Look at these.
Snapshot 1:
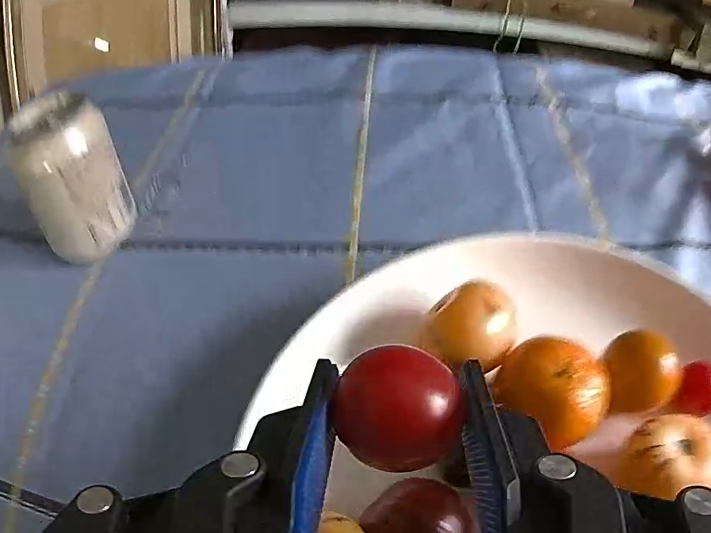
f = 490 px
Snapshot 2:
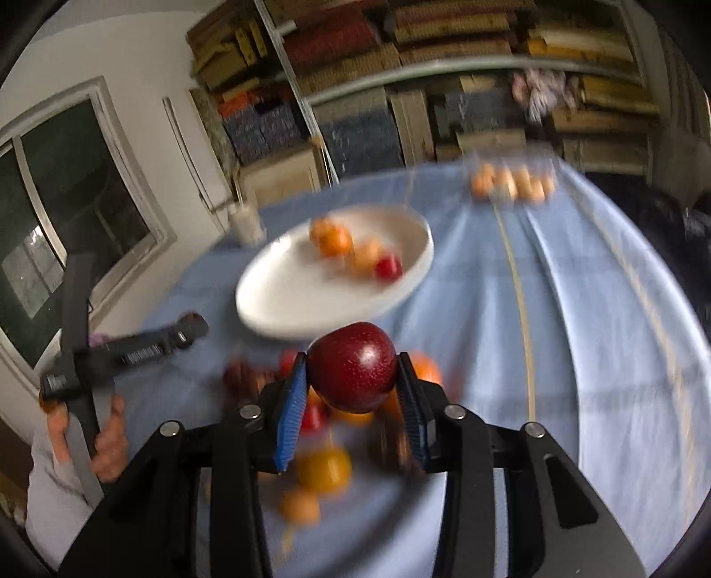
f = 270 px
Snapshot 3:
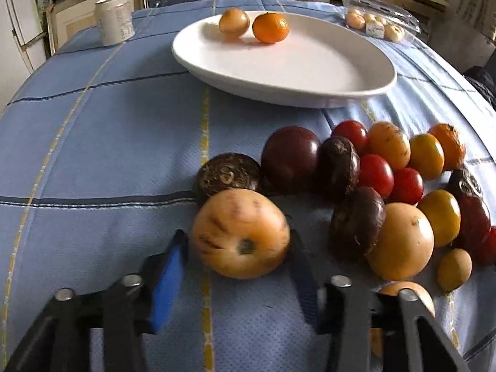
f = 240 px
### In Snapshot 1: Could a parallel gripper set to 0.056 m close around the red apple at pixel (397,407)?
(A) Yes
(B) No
(A)

